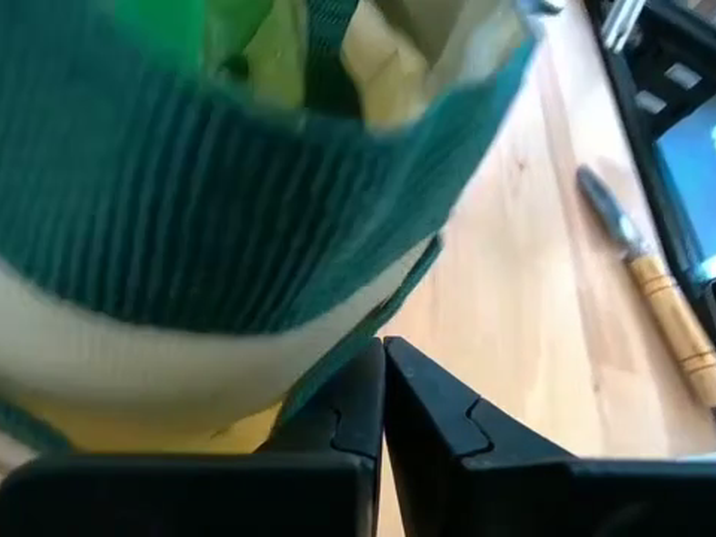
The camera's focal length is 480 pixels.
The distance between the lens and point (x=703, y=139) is 2.951 m.
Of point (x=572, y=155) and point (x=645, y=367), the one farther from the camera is point (x=572, y=155).
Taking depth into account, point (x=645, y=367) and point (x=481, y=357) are 0.123 m apart.
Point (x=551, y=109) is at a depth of 0.391 m.
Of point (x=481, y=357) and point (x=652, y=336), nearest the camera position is point (x=481, y=357).
